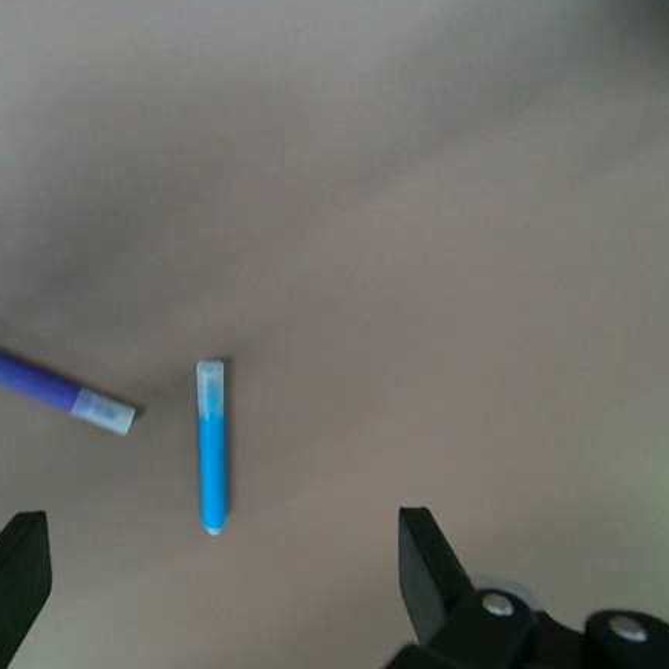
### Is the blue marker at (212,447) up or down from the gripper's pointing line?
down

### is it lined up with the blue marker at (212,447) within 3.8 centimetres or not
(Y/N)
N

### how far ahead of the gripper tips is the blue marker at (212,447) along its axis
19.8 centimetres

